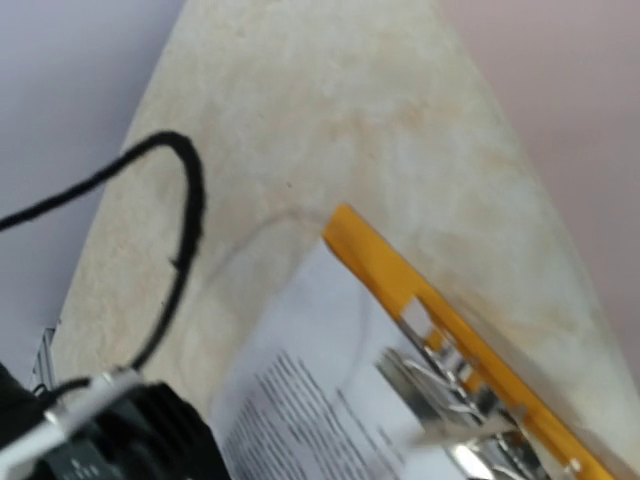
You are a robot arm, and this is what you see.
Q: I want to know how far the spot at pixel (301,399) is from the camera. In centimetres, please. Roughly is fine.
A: 23
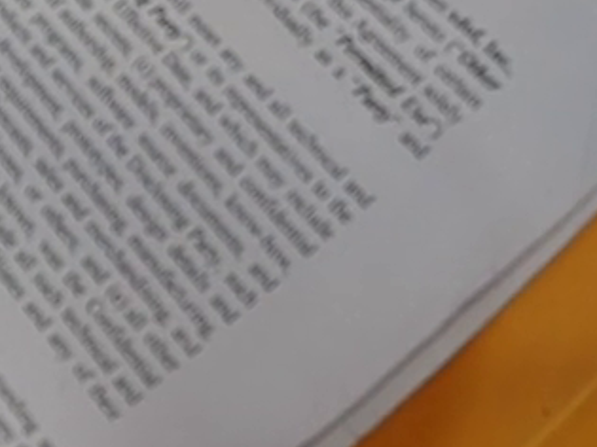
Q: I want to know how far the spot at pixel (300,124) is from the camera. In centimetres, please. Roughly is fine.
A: 17
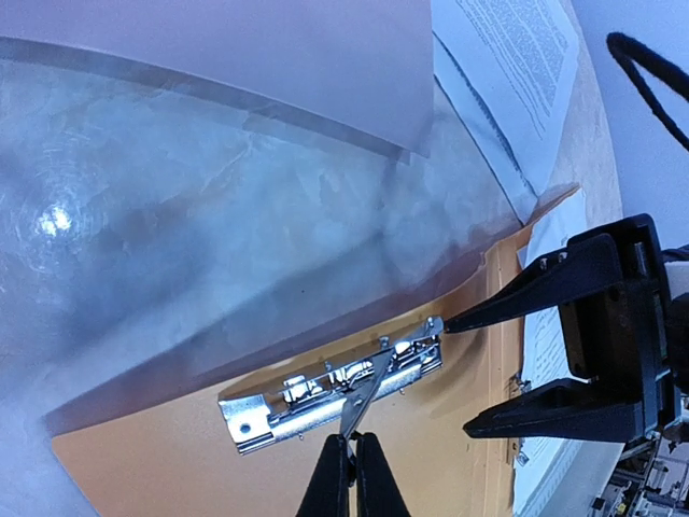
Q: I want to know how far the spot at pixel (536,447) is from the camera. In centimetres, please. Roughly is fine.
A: 32
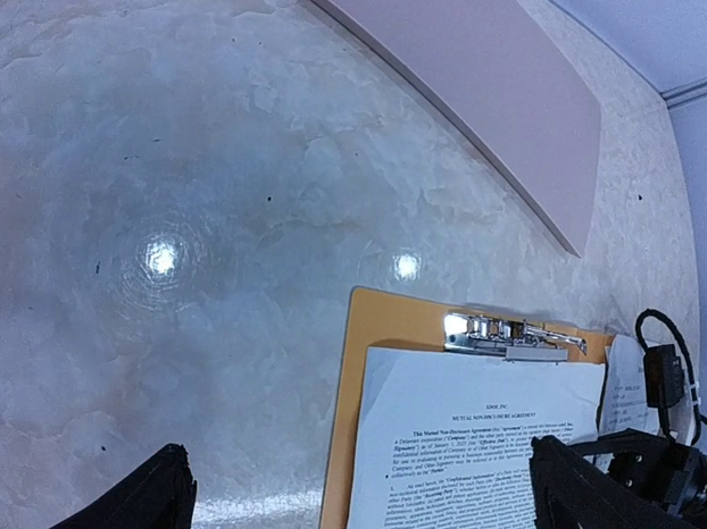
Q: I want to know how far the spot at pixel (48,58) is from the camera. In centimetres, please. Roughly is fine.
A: 16
